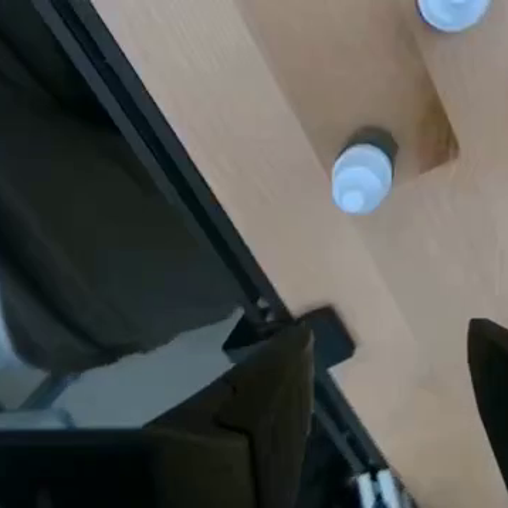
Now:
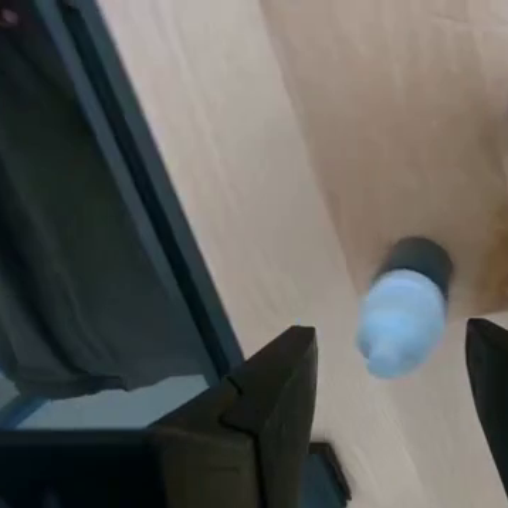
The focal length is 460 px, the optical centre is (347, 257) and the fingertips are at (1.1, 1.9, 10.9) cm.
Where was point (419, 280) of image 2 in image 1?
[371, 149]
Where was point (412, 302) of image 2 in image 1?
[368, 164]
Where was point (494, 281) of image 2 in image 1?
[430, 143]
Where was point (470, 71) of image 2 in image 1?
out of view
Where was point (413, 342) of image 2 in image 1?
[373, 189]
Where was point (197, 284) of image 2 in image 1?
[188, 179]
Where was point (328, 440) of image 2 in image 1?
[331, 305]
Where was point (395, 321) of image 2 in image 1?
[357, 176]
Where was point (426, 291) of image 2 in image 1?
[377, 156]
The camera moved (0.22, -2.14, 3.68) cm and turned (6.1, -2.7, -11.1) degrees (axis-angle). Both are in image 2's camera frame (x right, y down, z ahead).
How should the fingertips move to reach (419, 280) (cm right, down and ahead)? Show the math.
Same point in image 1: (371, 149)
Lens distortion: small
With the camera's turn undone = (371, 149) rotated by (-6.1, 2.7, 11.1) degrees = (407, 208)
Shift in y = 208 - 280 = -72 px
Pixels from centre = 208 - 257 = -49 px
Depth = (focal length · move down - pixels from centre · move ahead) / shift = (460 · (-2.14) - (-49) · 3.68) / (-72) = (-984.4 - (-180.32)) / (-72) = -804.08 / (-72) = 11.2 cm
Right of the camera = (x - centre x) · depth / focal length = (419 - 347) · 11.2 / 460 = 1.8 cm
Down from the camera = (y - centre y) · depth / focal length = (280 - 257) · 11.2 / 460 = 0.6 cm
Offset = (right, down, depth) - fingertips = (1.8, 0.6, 11.2) - (1.1, 1.9, 10.9) = (0.7, -1.3, 0.3) cm
Is that point where the fingertips would close? maybe
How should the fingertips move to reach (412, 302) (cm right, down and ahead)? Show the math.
Same point in image 1: (368, 164)
Lens distortion: small
With the camera's turn undone = (368, 164) rotated by (-6.1, 2.7, 11.1) degrees = (402, 221)
Shift in y = 221 - 302 = -81 px
Pixels from centre = 221 - 257 = -36 px
Depth = (focal length · move down - pixels from centre · move ahead) / shift = (460 · (-2.14) - (-36) · 3.68) / (-81) = (-984.4 - (-132.48)) / (-81) = -851.92 / (-81) = 10.5 cm
Right of the camera = (x - centre x) · depth / focal length = (412 - 347) · 10.5 / 460 = 1.5 cm
Down from the camera = (y - centre y) · depth / focal length = (302 - 257) · 10.5 / 460 = 1.0 cm
Offset = (right, down, depth) - fingertips = (1.5, 1.0, 10.5) - (1.1, 1.9, 10.9) = (0.4, -0.9, -0.4) cm
Is that point where the fingertips would close? yes
